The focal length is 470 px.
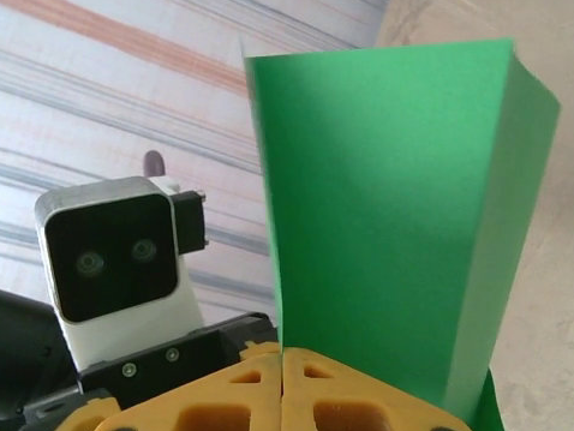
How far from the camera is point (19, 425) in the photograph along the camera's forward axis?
0.225 metres

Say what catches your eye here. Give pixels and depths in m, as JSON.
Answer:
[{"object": "paper", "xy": [381, 205], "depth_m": 0.092}]

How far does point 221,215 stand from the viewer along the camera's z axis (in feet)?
2.281

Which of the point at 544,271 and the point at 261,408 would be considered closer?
the point at 261,408

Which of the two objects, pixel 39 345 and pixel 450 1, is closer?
pixel 39 345

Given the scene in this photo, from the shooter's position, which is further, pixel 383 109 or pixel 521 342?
pixel 521 342

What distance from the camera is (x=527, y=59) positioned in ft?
1.308

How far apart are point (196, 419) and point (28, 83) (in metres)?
0.643

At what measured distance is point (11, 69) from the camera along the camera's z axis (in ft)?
1.923

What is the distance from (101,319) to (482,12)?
47.1cm

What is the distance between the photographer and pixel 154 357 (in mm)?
167

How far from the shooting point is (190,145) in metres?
0.667

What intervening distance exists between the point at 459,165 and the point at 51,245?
0.125 meters

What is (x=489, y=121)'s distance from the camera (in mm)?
82

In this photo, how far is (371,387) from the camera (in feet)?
0.249

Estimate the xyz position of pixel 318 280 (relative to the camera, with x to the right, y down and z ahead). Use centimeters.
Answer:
(0.7, 1.4, 10.1)

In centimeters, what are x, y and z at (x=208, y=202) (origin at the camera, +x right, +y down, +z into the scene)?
(-11.4, -1.9, 68.7)

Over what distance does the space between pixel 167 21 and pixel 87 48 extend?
0.112m
